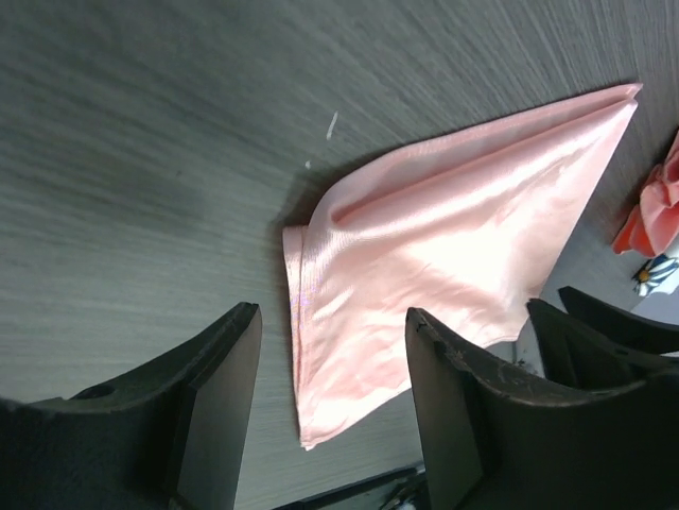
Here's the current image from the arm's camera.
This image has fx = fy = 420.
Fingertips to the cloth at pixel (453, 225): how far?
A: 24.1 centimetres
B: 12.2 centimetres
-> B: 12.2 centimetres
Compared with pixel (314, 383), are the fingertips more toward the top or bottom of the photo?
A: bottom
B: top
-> B: top
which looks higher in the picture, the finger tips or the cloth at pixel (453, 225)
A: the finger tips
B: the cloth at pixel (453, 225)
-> B: the cloth at pixel (453, 225)
